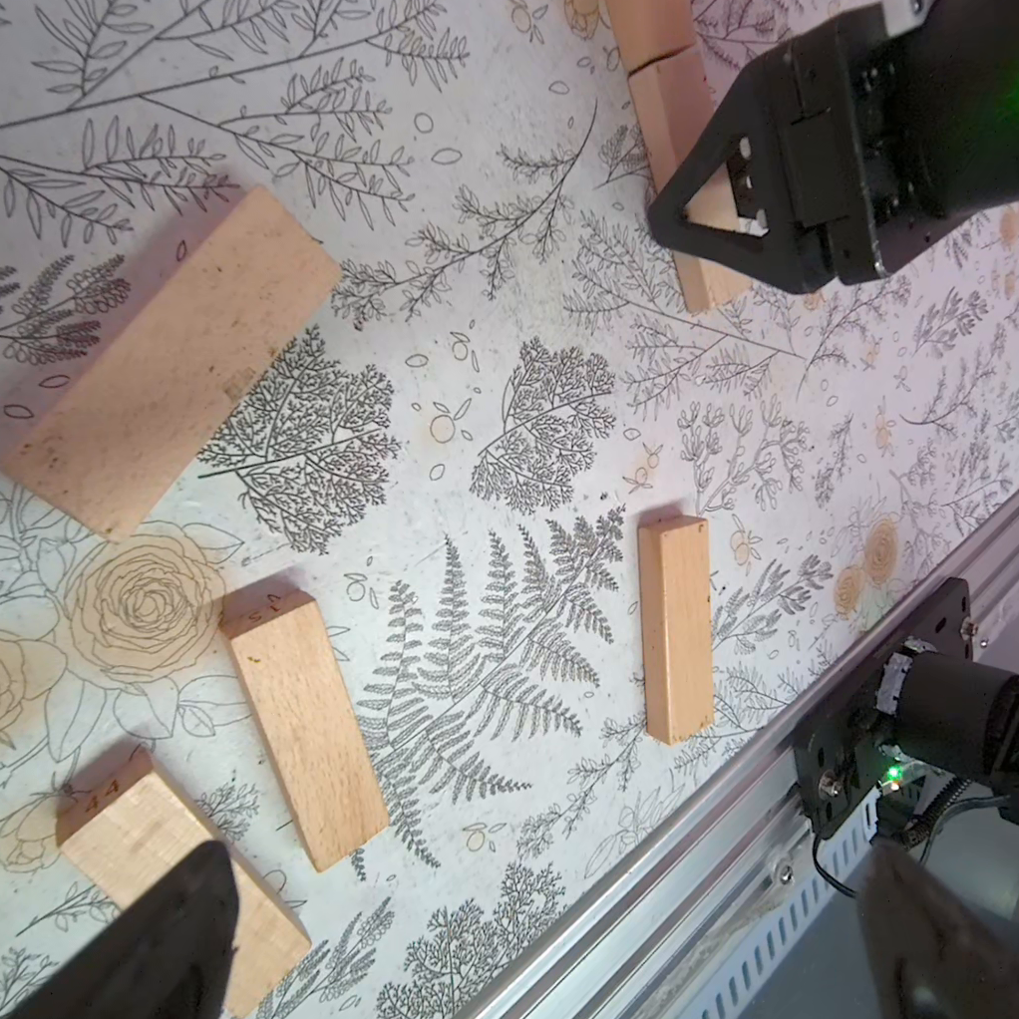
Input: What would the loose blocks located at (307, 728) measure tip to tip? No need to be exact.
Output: 8 cm
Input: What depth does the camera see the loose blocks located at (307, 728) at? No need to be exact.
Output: 19 cm
